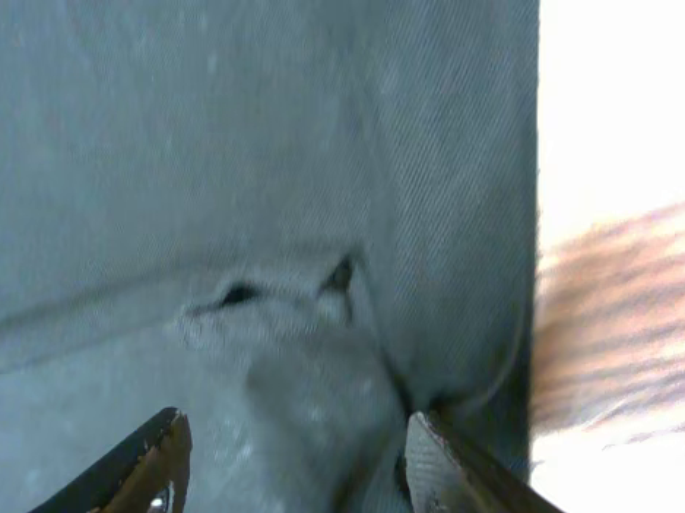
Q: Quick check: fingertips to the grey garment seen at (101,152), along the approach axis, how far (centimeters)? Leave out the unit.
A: 7.7
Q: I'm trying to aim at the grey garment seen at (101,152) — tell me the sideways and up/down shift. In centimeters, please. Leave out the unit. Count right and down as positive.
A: -6.2, -4.0
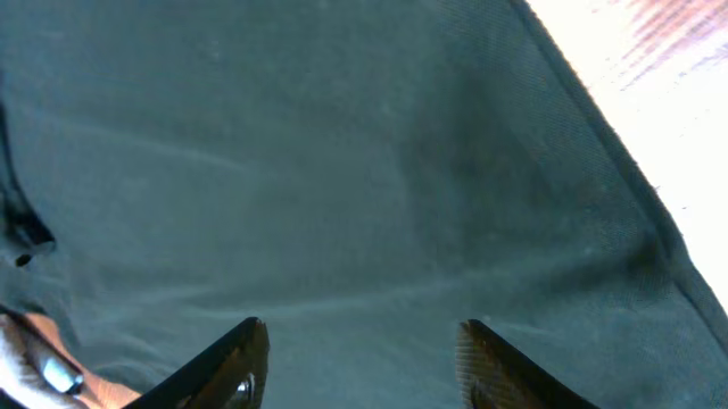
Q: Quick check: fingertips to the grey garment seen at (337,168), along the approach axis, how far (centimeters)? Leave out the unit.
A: 8.5
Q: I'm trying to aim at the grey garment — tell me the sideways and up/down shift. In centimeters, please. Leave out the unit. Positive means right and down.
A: -1.1, -1.6
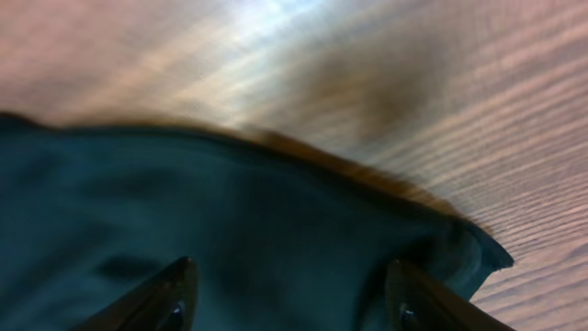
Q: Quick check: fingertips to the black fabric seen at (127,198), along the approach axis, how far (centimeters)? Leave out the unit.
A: 6.2
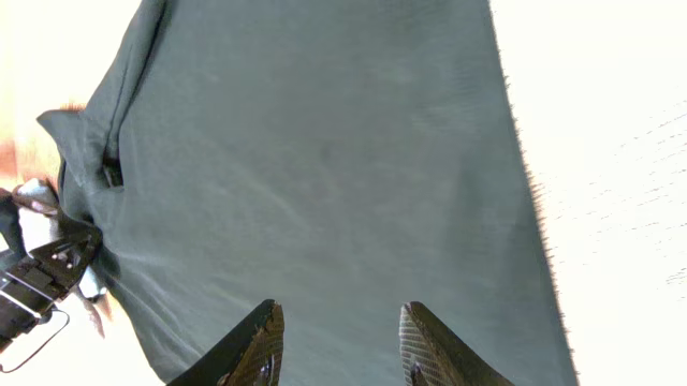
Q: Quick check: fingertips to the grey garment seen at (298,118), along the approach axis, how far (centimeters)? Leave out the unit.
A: 13.6
